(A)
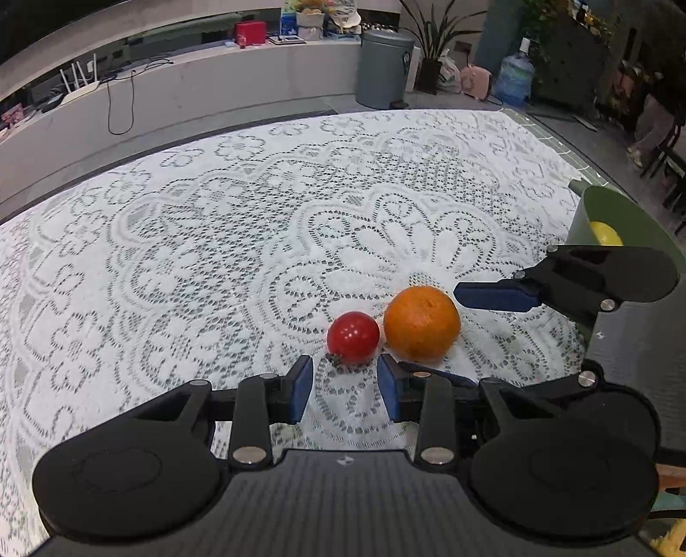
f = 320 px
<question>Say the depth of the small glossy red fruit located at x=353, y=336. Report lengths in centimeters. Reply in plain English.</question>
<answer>Looks like 18.1 centimetres.</answer>
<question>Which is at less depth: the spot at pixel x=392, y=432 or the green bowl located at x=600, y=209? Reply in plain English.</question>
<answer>Pretty sure it's the spot at pixel x=392, y=432.</answer>
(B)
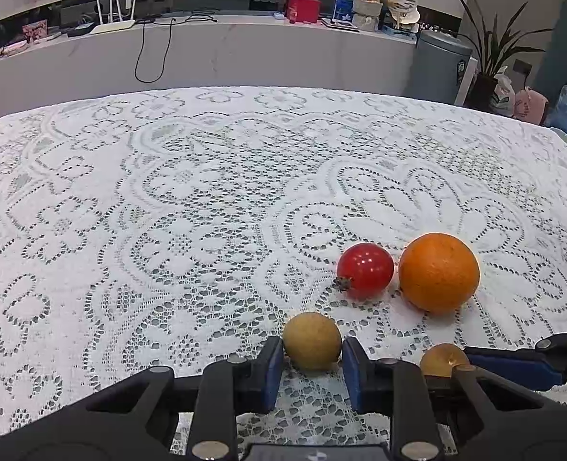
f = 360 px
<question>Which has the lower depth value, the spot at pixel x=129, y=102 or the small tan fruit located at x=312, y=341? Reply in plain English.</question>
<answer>The small tan fruit located at x=312, y=341 is closer to the camera.</answer>
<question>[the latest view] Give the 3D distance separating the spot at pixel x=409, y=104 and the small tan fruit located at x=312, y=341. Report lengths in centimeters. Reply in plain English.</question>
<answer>Roughly 41.4 centimetres.</answer>
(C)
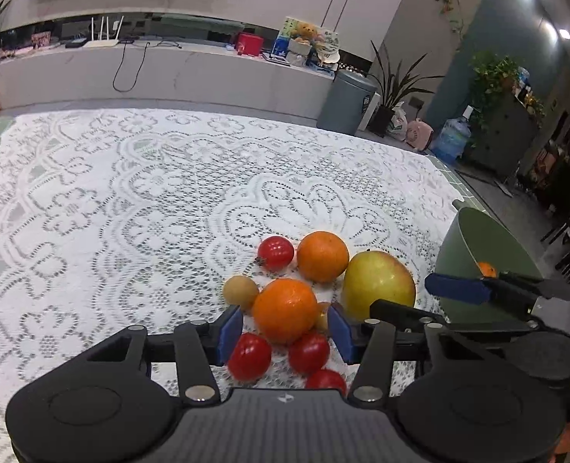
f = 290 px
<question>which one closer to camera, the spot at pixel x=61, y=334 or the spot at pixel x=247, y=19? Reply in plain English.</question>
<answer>I'd say the spot at pixel x=61, y=334.</answer>
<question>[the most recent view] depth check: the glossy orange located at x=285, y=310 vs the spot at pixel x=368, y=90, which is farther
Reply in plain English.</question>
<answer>The spot at pixel x=368, y=90 is more distant.</answer>
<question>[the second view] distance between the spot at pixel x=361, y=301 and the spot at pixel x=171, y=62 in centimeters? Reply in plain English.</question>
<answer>Best guess: 152.8 centimetres.</answer>
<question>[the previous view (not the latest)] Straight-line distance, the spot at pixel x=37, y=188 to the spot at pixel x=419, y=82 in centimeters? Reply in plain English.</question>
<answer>I get 161.0 centimetres.</answer>
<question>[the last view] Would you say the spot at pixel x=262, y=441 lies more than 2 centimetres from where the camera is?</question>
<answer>yes</answer>
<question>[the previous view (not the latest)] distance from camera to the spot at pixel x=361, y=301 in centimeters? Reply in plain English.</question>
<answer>The spot at pixel x=361, y=301 sits about 19.6 centimetres away.</answer>
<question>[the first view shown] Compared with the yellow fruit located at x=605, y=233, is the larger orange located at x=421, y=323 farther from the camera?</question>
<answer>no</answer>
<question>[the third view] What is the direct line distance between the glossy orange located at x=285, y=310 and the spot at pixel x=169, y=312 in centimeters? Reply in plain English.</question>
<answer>The distance is about 8.7 centimetres.</answer>
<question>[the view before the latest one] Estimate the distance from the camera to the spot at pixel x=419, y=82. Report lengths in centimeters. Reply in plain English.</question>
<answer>It's about 147.0 centimetres away.</answer>
